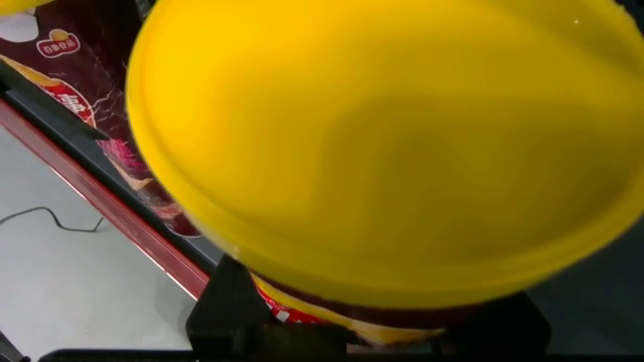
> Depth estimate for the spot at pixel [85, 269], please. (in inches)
roughly 46.7 in
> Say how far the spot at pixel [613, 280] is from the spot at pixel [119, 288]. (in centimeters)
roughly 133.0 cm
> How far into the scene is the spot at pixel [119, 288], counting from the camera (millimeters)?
roughly 1154 mm
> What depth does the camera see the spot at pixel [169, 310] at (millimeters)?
roughly 1119 mm
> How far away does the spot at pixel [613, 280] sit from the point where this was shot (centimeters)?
roughly 24.9 cm
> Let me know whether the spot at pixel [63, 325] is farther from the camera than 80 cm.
yes
